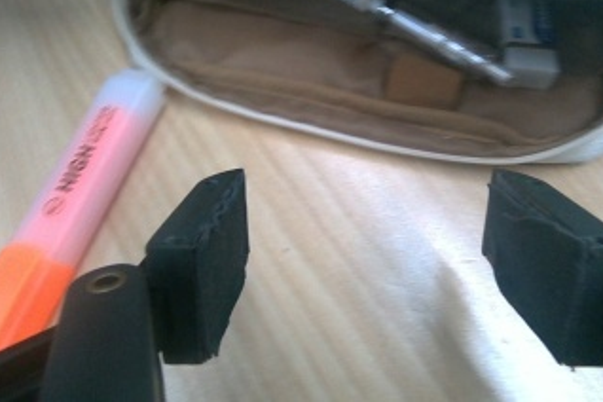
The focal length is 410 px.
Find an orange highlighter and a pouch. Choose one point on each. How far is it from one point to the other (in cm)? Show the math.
Orange highlighter: pixel (12, 302), depth ≈ 13.1 cm
Pouch: pixel (237, 31), depth ≈ 18.3 cm
Difference in the image plane ≈ 12.1 cm
Depth difference = 18.3 - 13.1 = 5.2 cm
Distance = sqrt(difference in the image plane^2 + depth difference^2) = sqrt(12.1^2 + 5.2^2) = 13.2 cm
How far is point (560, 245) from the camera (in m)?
0.073
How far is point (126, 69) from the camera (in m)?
0.173
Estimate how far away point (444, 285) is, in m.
0.134
